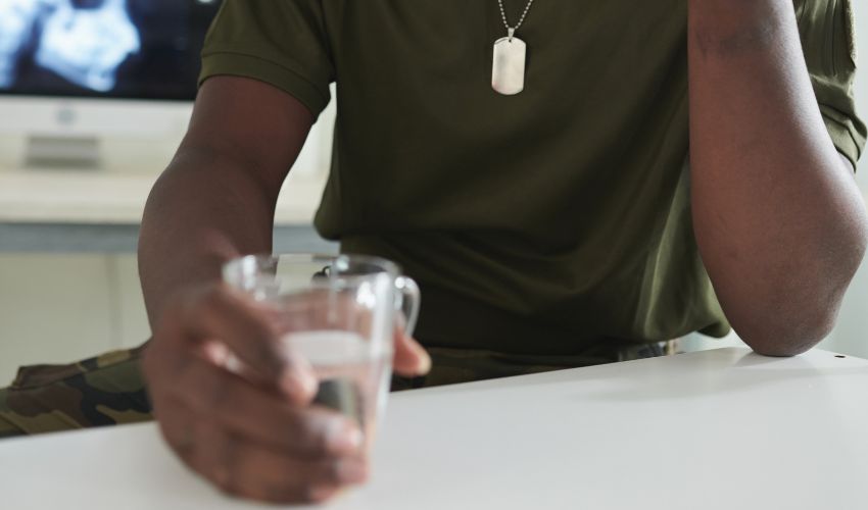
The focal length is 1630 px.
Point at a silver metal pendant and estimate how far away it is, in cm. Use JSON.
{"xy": [509, 65], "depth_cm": 126.5}
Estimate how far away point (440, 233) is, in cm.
131.6
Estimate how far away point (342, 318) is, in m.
0.71
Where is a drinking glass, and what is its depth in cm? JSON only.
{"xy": [335, 321], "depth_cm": 71.2}
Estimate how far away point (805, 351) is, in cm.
109.5
